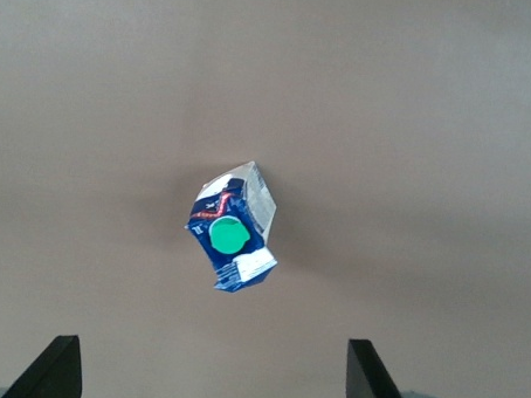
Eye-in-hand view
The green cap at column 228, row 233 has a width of 3.4 cm.
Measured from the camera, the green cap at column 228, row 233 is 39.6 cm away.
